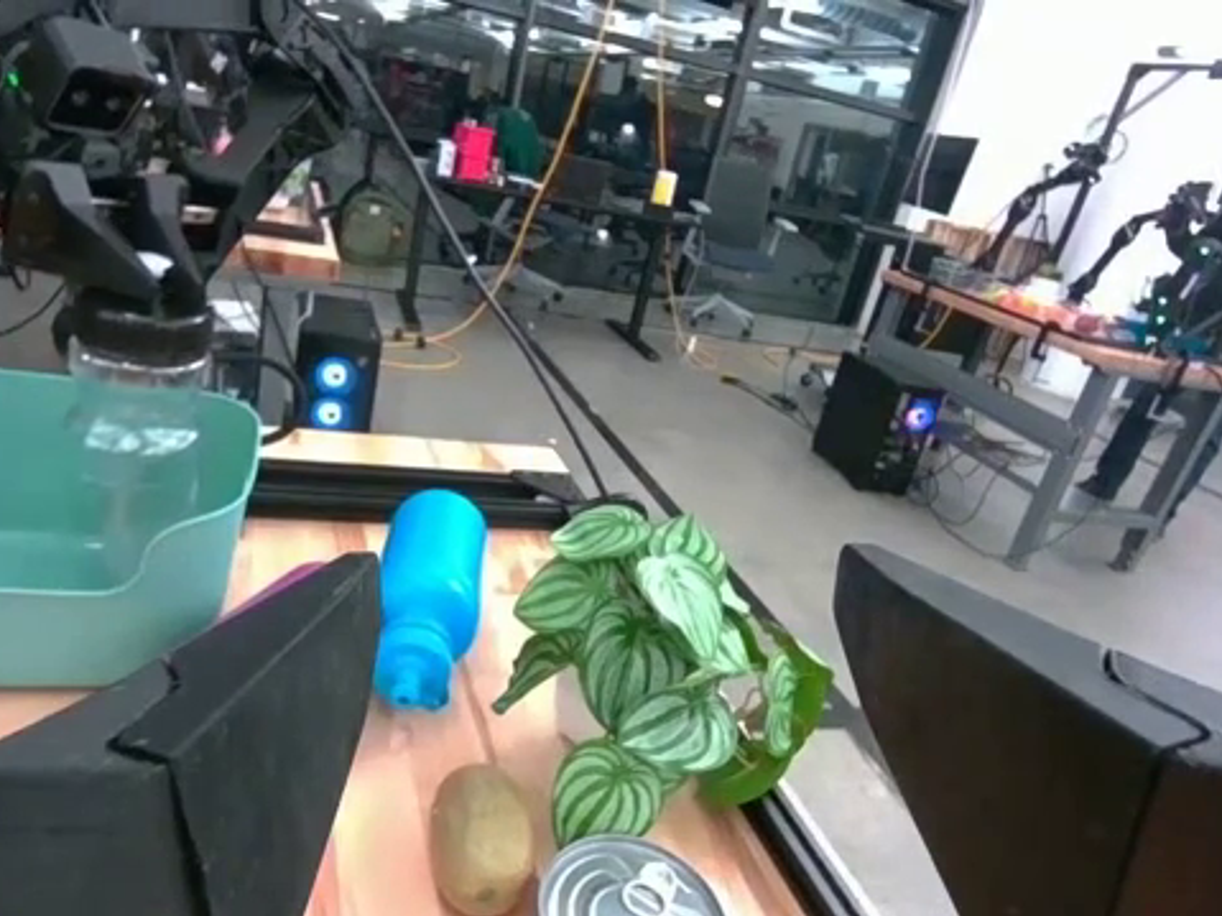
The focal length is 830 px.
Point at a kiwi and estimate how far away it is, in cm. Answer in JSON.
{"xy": [483, 850], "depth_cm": 37.2}
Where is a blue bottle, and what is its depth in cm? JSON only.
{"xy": [437, 526], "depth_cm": 57.4}
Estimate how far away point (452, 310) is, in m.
4.463
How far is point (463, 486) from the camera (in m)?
0.765
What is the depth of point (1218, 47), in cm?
360.0
